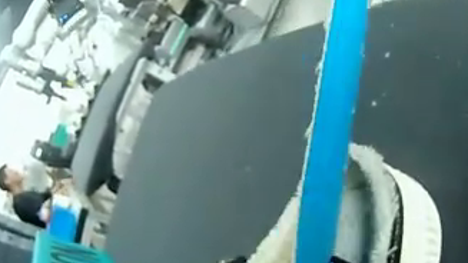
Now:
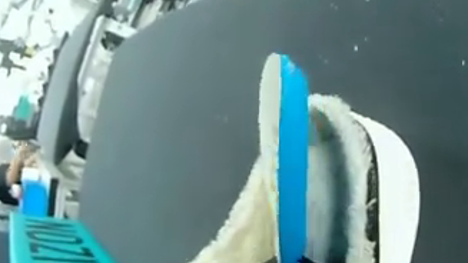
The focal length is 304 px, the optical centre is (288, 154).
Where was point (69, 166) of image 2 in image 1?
[100, 200]
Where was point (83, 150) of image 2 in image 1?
[116, 186]
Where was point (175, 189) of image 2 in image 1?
[203, 229]
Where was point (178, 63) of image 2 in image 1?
[215, 109]
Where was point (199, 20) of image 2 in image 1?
[239, 68]
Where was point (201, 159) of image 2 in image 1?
[230, 202]
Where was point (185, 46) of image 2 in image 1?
[223, 93]
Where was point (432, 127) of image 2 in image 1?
[454, 175]
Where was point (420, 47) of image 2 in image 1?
[444, 97]
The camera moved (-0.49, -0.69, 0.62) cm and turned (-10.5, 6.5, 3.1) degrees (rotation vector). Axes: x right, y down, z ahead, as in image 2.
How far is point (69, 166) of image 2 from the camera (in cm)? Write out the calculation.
Same point in image 1: (100, 200)
Lens distortion: too large to triangulate
Estimated depth ≈ 102.1 cm
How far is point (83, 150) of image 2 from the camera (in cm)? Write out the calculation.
Same point in image 1: (116, 186)
Lens distortion: too large to triangulate
Estimated depth ≈ 101.6 cm
